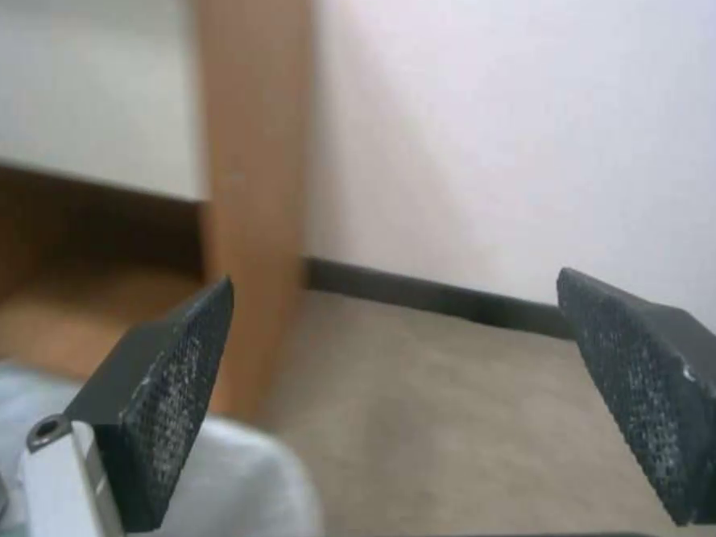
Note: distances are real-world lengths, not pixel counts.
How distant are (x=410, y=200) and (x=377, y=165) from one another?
74 mm

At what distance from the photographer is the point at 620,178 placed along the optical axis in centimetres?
61.5

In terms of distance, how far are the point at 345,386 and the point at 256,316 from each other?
16.9 centimetres

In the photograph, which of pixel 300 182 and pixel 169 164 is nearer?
pixel 169 164

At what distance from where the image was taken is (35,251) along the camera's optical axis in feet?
2.026

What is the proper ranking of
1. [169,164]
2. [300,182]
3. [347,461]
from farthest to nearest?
[300,182] > [347,461] > [169,164]

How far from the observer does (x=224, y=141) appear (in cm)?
36.7

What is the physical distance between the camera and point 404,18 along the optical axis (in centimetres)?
57.3

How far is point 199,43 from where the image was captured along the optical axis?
31.5 cm

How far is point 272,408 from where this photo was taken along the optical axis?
0.553 meters

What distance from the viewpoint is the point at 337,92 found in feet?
2.052

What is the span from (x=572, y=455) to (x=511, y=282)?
0.782ft

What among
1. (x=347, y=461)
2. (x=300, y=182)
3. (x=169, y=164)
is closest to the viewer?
(x=169, y=164)

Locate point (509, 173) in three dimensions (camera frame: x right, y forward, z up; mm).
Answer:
(244, 628, 115)

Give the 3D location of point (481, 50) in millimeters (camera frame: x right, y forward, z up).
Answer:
(180, 571, 239)

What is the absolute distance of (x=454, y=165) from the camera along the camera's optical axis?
64.4 cm

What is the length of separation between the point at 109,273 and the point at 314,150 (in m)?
0.365

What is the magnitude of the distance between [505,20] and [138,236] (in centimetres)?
66.1

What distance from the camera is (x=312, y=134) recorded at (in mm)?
660

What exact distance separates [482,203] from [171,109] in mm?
487

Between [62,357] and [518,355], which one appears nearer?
[62,357]

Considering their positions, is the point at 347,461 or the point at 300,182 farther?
the point at 300,182

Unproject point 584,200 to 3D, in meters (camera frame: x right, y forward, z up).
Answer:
(0.373, 0.639, 0.084)
